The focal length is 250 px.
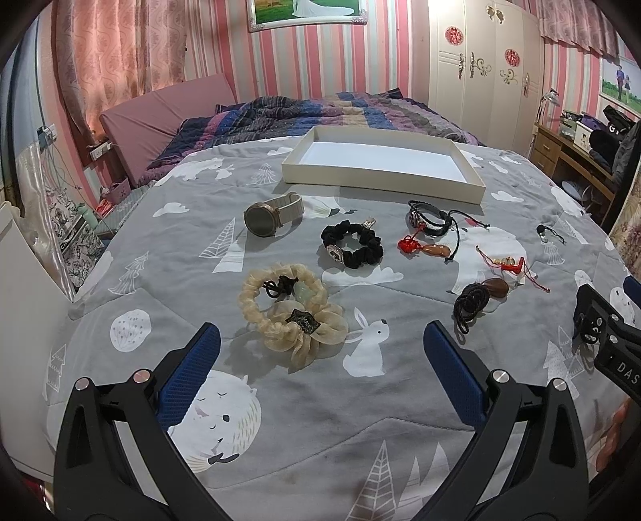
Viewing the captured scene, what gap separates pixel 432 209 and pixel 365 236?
0.127 metres

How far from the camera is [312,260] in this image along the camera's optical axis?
262 millimetres

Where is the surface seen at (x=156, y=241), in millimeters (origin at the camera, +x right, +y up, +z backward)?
(-233, 20, -298)

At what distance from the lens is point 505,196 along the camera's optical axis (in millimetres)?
355

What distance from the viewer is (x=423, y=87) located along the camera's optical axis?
6.588 feet

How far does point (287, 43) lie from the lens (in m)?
2.043

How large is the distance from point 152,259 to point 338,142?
0.445 meters

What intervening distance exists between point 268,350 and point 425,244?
0.676 ft

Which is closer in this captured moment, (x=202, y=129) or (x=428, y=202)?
(x=428, y=202)

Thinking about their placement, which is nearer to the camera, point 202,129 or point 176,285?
point 176,285

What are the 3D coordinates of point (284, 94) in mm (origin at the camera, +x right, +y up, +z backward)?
(-436, 1945, -2516)

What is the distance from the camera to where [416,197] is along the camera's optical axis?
0.347 meters

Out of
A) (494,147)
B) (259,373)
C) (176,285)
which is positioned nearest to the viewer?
(259,373)

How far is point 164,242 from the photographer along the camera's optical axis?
297 millimetres

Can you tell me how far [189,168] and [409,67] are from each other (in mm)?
2958

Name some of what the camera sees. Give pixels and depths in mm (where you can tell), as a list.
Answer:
- black scrunchie (352, 245)
- watch (273, 215): 278 mm
- beige scrunchie (291, 316): 200 mm
- brown pendant (494, 289): 212 mm
- red string bracelet (513, 263)
- black cord bracelet (428, 218)

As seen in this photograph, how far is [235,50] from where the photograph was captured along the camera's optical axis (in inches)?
81.17

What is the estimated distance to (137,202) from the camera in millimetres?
1025
